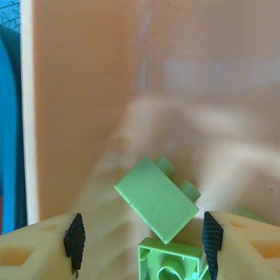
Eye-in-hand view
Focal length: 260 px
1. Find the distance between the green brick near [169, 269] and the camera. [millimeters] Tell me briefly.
Its depth is about 129 millimeters.
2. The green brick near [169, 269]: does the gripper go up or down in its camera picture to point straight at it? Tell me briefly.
Down.
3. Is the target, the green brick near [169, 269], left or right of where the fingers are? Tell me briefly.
My answer: right.
